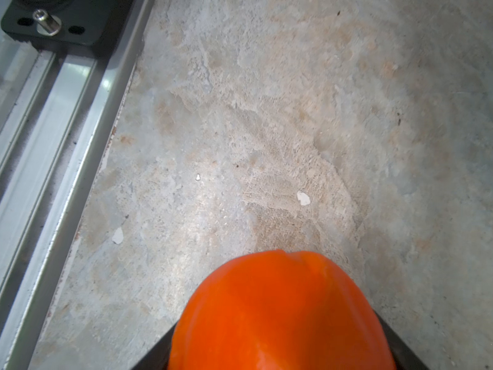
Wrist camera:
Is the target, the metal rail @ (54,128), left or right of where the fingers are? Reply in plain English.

Should be left.

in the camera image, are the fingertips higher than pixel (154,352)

Yes.

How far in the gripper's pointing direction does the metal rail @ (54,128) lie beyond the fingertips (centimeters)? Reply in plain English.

8.0 centimeters forward.

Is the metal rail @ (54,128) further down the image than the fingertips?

No.

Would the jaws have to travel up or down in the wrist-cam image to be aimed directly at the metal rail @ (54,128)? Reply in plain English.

Up, in its own frame.

